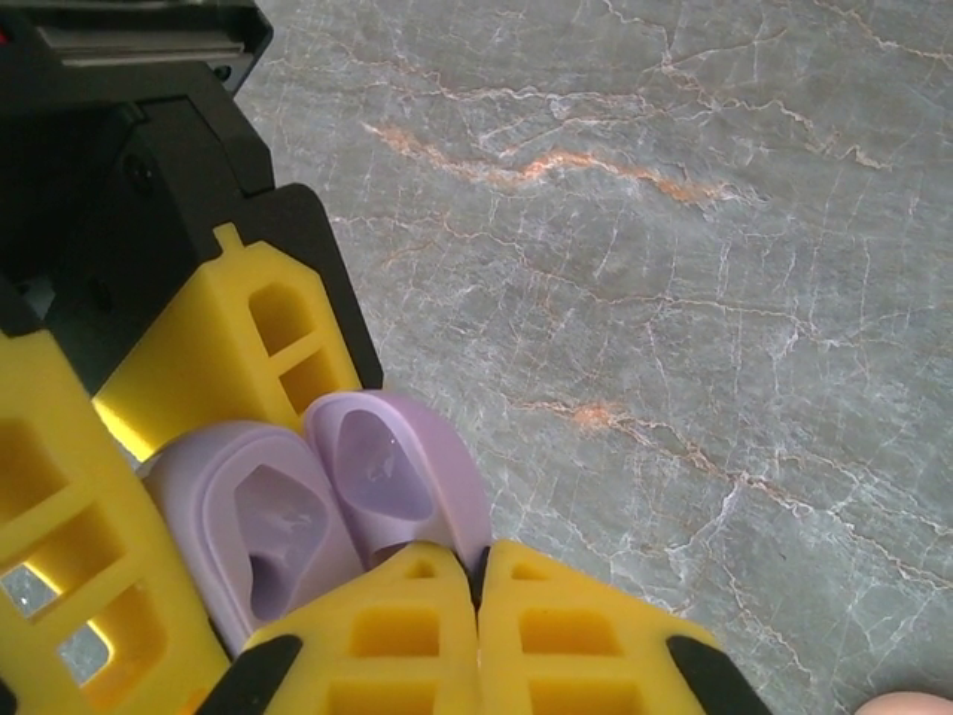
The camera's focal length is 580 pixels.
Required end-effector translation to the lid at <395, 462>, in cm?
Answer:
Left by 1.3 centimeters, up by 2.1 centimeters, forward by 0.0 centimeters
